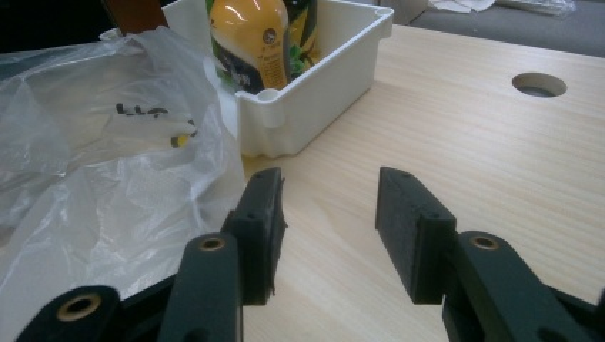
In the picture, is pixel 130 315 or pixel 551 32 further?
pixel 551 32

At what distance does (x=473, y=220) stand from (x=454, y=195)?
0.024 metres

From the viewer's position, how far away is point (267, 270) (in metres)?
0.076

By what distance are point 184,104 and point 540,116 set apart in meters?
0.329

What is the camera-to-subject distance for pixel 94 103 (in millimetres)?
269

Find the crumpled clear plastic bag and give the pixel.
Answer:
(92, 185)

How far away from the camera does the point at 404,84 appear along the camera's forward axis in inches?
14.06

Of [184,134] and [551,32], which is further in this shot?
[551,32]

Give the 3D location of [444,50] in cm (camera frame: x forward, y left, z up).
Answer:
(39.7, -18.3, 15.5)

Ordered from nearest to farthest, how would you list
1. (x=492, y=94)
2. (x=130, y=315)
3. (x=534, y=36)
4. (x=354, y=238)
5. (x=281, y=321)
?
(x=130, y=315), (x=281, y=321), (x=354, y=238), (x=492, y=94), (x=534, y=36)

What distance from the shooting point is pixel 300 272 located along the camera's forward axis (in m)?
0.220

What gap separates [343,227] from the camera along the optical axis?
241mm

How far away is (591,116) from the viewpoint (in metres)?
0.287

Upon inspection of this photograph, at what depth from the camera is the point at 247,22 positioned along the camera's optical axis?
21.7cm

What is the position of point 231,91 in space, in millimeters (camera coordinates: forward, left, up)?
(263, 59, 67)

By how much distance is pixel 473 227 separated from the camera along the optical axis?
22.7 centimetres

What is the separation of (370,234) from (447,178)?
86 mm

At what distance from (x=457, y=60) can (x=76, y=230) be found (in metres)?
0.429
